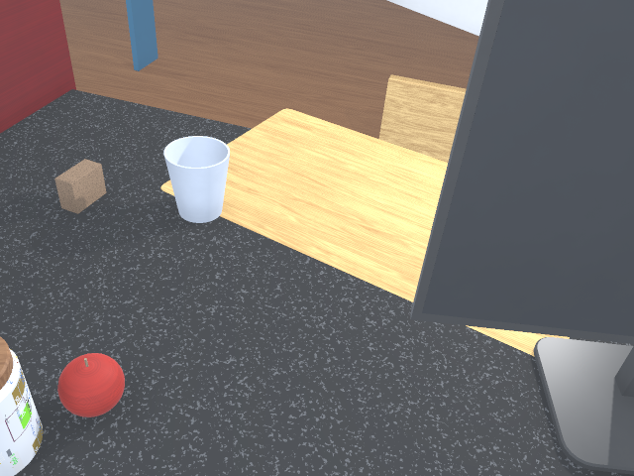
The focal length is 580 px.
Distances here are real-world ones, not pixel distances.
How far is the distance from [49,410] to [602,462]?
551mm

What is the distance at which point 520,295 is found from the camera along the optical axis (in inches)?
21.63

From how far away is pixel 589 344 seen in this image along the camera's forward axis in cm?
69.7

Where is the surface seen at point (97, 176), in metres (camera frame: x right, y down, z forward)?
(-0.320, -0.090, 0.851)

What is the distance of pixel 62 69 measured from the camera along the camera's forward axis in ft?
3.641

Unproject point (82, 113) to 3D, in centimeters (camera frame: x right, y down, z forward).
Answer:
(-43.1, -22.9, 107.4)

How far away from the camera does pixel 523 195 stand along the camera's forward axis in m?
0.483

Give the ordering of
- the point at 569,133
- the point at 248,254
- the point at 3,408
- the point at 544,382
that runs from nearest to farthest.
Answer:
the point at 569,133, the point at 3,408, the point at 544,382, the point at 248,254

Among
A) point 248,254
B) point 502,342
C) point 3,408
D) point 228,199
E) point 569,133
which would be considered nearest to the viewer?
point 569,133

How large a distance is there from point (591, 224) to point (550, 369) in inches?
9.20

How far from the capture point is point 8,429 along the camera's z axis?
492 millimetres

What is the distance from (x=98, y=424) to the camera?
0.575 m

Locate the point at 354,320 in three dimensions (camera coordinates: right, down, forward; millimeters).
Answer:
(45, 101, 713)

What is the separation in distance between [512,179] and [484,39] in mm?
121

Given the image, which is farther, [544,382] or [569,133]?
[544,382]

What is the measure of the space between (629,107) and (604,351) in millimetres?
365

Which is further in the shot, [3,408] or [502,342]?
[502,342]

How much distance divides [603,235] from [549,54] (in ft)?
0.579

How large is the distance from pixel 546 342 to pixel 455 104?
192.0 cm

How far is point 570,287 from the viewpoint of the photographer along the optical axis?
21.21 inches

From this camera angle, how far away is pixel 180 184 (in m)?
0.796

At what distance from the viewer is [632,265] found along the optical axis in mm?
518
